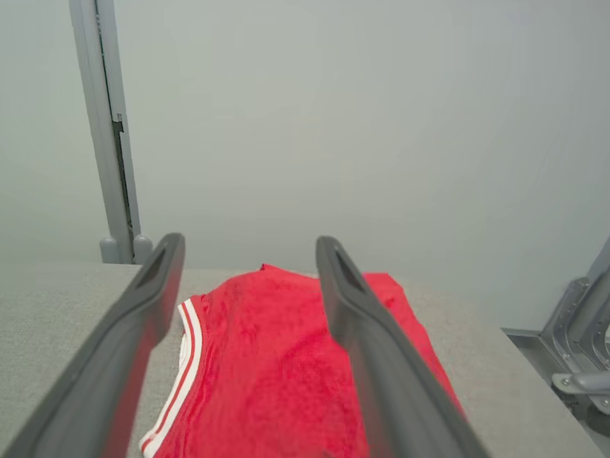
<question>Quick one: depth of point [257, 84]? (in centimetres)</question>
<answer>60.2</answer>
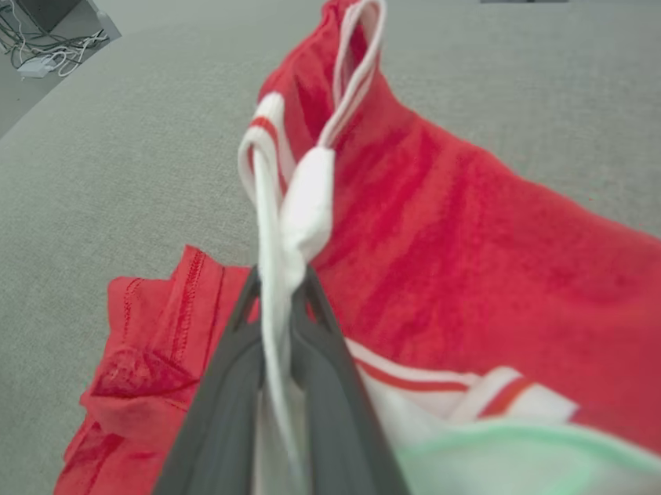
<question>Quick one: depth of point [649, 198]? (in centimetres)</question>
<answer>19.0</answer>
